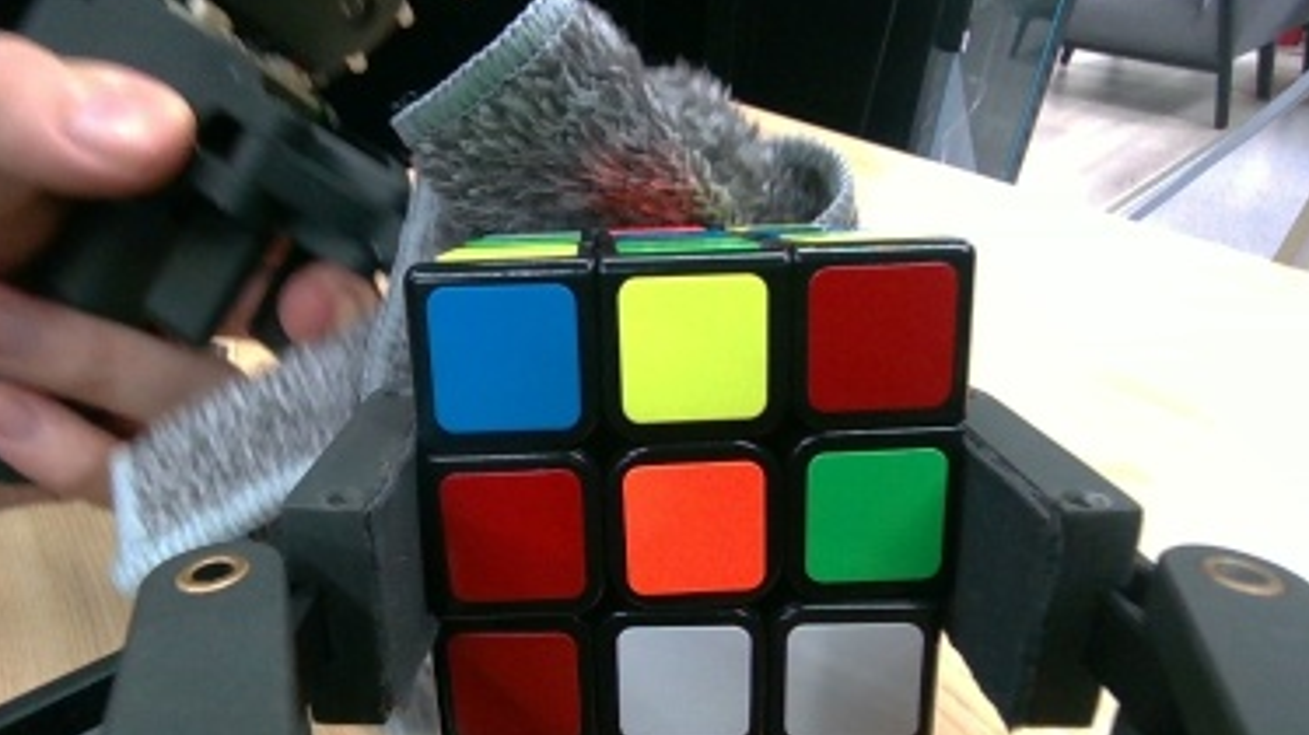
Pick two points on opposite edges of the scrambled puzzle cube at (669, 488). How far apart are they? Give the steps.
Real size ~ 5.8 cm
Endpoints: (421, 488), (957, 488)
Apparent size = 957 - 421 = 536 px
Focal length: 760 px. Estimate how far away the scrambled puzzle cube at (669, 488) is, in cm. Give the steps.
Distance = focal length * real size / apparent size = 760 * 5.8 / 536 = 8.2 cm
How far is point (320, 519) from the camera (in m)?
0.069
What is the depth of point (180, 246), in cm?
14.9
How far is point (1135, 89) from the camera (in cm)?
292.6
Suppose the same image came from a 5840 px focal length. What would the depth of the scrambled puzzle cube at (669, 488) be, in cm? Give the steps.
Distance = focal length * real size / apparent size = 5840 * 5.8 / 536 = 63.2 cm
